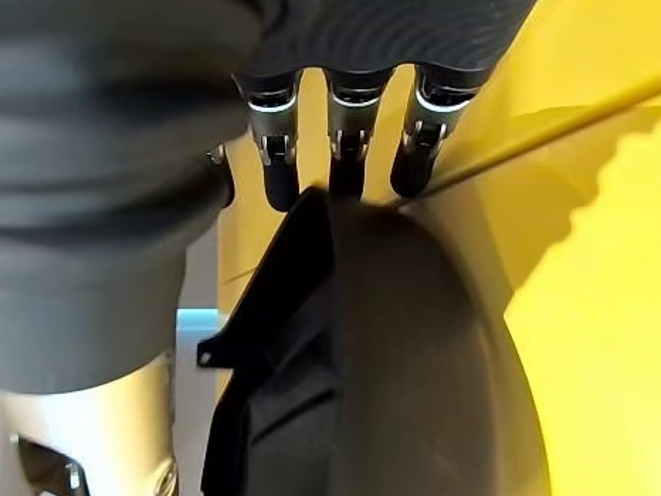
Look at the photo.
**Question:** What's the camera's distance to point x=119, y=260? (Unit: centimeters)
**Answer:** 6 cm.

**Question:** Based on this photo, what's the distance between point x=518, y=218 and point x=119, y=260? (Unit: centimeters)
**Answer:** 11 cm.

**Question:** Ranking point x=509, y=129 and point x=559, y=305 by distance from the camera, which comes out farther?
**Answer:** Point x=509, y=129.

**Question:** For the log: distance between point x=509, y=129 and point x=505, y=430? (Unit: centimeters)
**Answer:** 9 cm.

